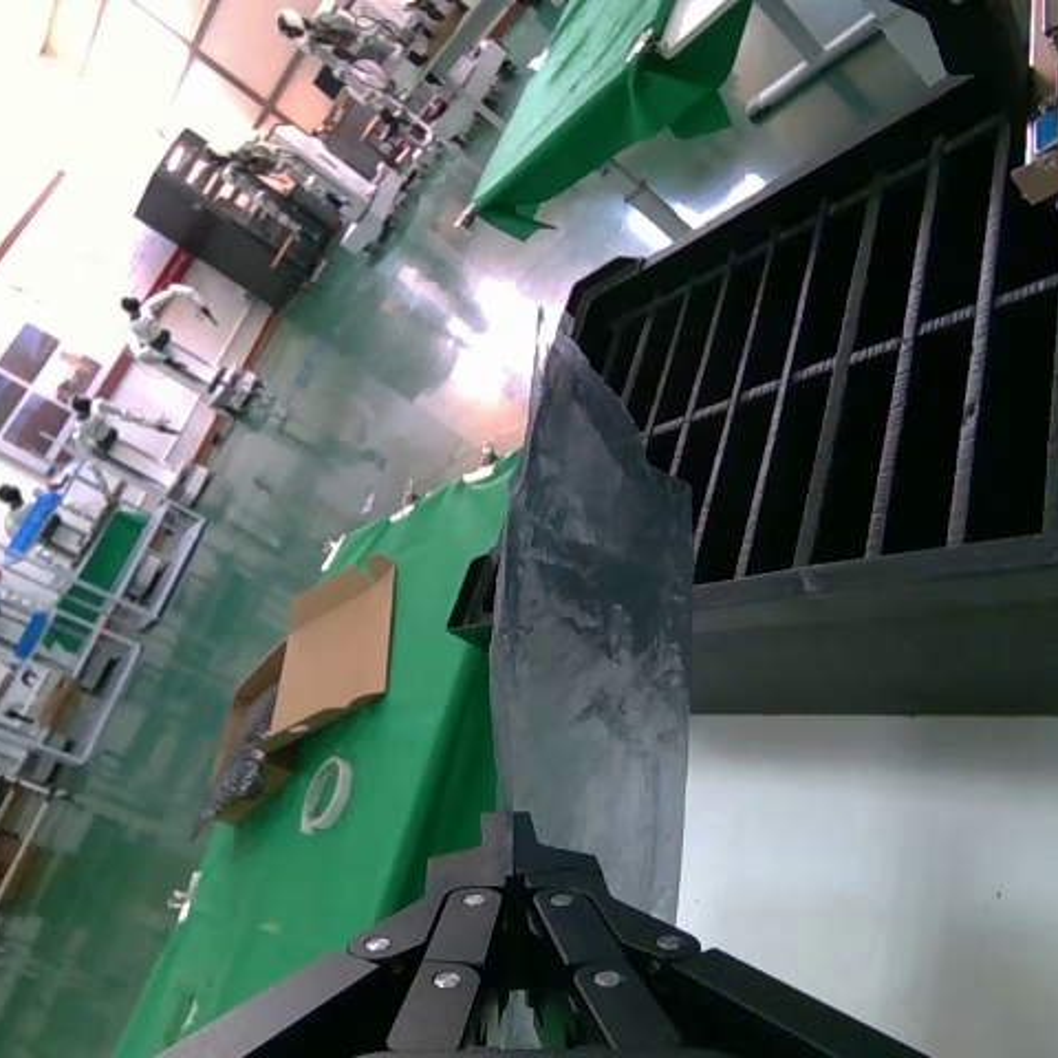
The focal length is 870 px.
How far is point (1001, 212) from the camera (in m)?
0.431
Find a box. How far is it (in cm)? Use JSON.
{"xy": [331, 662], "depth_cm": 117.5}
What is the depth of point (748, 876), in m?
0.515
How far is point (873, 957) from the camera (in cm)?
43.3
